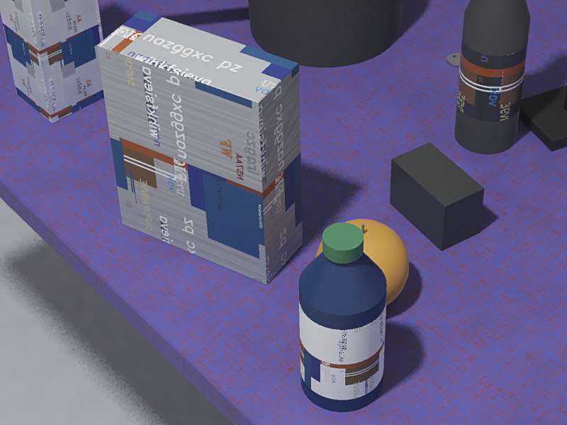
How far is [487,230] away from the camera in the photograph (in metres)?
1.18

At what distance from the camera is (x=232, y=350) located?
42.50 inches

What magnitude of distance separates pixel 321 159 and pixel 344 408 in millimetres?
312

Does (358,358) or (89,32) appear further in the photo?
(89,32)

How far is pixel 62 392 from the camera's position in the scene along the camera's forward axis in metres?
2.09

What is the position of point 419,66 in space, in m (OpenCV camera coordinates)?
(0.143, -0.152, 1.370)

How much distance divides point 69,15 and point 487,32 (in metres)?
0.40

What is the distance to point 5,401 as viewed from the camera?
207.6 centimetres

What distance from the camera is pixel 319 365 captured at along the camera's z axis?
1.00 m

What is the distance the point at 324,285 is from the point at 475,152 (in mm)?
361

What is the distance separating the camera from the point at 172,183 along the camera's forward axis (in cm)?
112.1

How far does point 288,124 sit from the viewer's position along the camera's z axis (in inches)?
41.85

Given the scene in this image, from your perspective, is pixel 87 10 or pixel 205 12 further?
pixel 205 12

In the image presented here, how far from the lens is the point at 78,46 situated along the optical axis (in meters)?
1.28

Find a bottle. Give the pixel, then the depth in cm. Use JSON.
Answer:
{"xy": [342, 323], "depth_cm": 96.1}

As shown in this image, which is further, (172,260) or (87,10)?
(87,10)

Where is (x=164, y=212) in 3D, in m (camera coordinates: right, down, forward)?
(-0.105, 0.000, 1.152)

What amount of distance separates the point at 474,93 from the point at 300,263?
23.4cm
